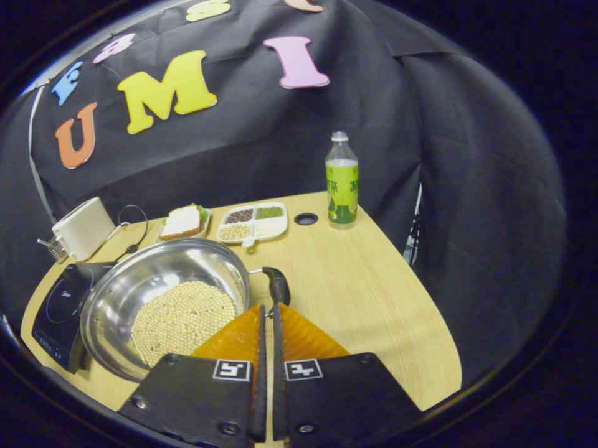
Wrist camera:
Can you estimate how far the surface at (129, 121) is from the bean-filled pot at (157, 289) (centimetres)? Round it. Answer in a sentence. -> I'd say 69 centimetres.
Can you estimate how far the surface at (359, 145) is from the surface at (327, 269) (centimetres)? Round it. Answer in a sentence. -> I'd say 53 centimetres.
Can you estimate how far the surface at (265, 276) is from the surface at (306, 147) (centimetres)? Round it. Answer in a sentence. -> I'd say 51 centimetres.
